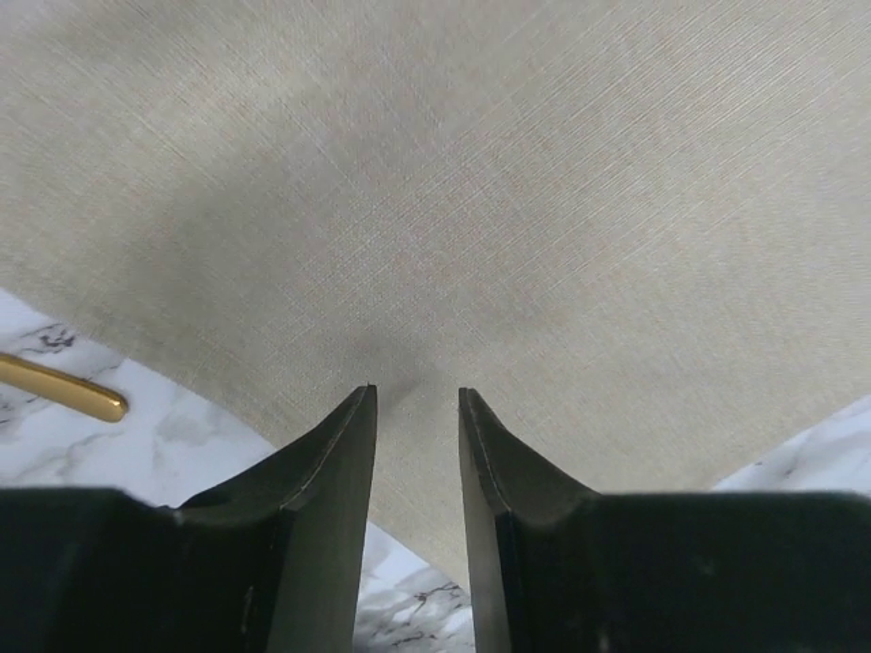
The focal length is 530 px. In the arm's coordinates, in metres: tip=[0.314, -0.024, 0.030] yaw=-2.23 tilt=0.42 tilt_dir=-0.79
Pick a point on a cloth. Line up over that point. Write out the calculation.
Cloth: at (585, 211)
Where the gripper would land: (415, 361)
Gap right in the image ≈ 0.049 m
Gap up in the image ≈ 0.046 m
Image right, in the arm's axes = (cos(yaw), sin(yaw)) = (cos(-2.23), sin(-2.23)) = (-0.612, -0.790)
Image up, in the arm's axes = (-sin(yaw), cos(yaw)) = (0.790, -0.612)
Move = gap right × image right + gap up × image up = 0.049 × (-0.612, -0.790) + 0.046 × (0.790, -0.612) = (0.006, -0.067) m
Target = tip + move = (0.314, -0.024) + (0.006, -0.067) = (0.320, -0.091) m
Distance to move = √(0.006² + (-0.067)²) = 0.067 m
Lined up already (within 0.02 m)? 0.067 ≥ 0.02, so no
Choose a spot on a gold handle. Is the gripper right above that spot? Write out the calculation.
Gold handle: at (83, 395)
Where the gripper would land: (415, 361)
Gap right in the image ≈ -0.104 m
Gap up in the image ≈ -0.007 m
Image right, in the arm's axes = (cos(yaw), sin(yaw)) = (cos(-2.23), sin(-2.23)) = (-0.612, -0.790)
Image up, in the arm's axes = (-sin(yaw), cos(yaw)) = (0.790, -0.612)
Move = gap right × image right + gap up × image up = -0.104 × (-0.612, -0.790) + (-0.007) × (0.790, -0.612) = (0.058, 0.086) m
Target = tip + move = (0.314, -0.024) + (0.058, 0.086) = (0.372, 0.062) m
Distance to move = √(0.058² + 0.086²) = 0.104 m
Lined up (within 0.02 m)? 0.104 ≥ 0.02, so no
